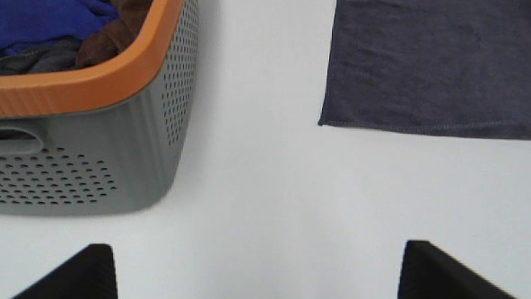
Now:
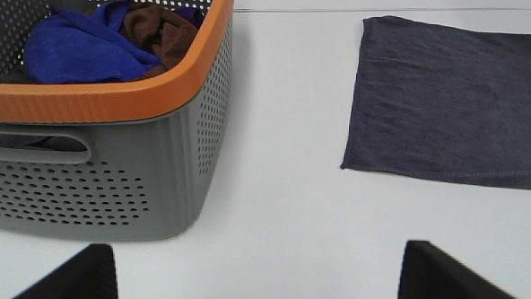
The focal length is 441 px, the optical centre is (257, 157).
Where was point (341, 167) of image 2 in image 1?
[319, 123]
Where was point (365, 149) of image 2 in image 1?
[343, 103]
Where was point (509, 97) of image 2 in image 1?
[492, 38]
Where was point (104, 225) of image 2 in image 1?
[70, 204]
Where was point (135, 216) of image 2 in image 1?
[103, 194]
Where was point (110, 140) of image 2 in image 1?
[64, 128]
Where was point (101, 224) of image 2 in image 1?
[67, 202]
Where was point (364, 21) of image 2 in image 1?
out of view
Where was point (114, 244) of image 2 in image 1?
[84, 220]
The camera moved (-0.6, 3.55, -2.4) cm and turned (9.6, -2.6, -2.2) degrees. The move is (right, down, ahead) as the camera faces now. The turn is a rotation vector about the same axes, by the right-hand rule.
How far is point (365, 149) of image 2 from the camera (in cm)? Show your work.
In image 1: (343, 103)
Lens distortion: small
With the camera's turn undone = (343, 103) rotated by (-9.6, 2.6, 2.2) degrees = (364, 181)
Disparity in y = 181 − 149 = 32 px
Pixels from centre = 181 − 157 = 24 px
Depth = (focal length × move down − pixels from centre × move ahead) ÷ disparity = (441 × 3.55 − 24 × (-2.4)) ÷ 32 = (1565.55 − (-57.6)) ÷ 32 = 1623.15 ÷ 32 = 50.7 cm
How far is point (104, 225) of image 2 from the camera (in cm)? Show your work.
In image 1: (70, 204)
Lens distortion: small
With the camera's turn undone = (70, 204) rotated by (-9.6, 2.6, 2.2) degrees = (85, 272)
Disparity in y = 272 − 225 = 47 px
Pixels from centre = 272 − 157 = 115 px
Depth = (focal length × move down − pixels from centre × move ahead) ÷ disparity = (441 × 3.55 − 115 × (-2.4)) ÷ 47 = (1565.55 − (-276)) ÷ 47 = 1841.55 ÷ 47 = 39.2 cm
